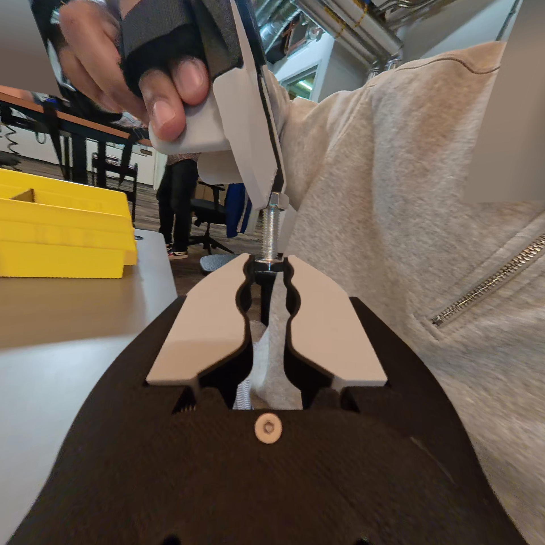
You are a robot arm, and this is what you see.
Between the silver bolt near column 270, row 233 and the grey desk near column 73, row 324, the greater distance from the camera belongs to the grey desk.
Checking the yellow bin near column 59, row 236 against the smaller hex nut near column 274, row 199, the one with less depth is the smaller hex nut.
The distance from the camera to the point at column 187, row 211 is 2067 mm.
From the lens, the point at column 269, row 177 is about 113 mm away.
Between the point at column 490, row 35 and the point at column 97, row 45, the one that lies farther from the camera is the point at column 490, row 35.
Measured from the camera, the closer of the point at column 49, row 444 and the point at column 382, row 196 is the point at column 49, row 444.
